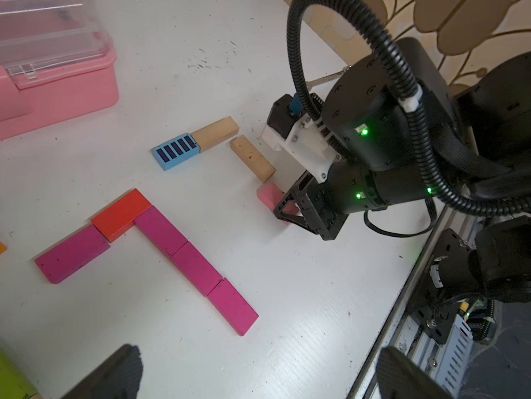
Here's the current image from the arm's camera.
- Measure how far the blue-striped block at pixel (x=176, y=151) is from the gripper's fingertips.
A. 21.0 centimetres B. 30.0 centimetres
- B.
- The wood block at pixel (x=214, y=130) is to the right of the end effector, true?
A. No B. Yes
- A.
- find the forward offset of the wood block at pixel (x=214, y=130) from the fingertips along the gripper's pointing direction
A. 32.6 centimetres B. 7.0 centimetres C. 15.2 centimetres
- A.
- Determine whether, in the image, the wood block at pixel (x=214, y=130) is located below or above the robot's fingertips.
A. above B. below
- A.
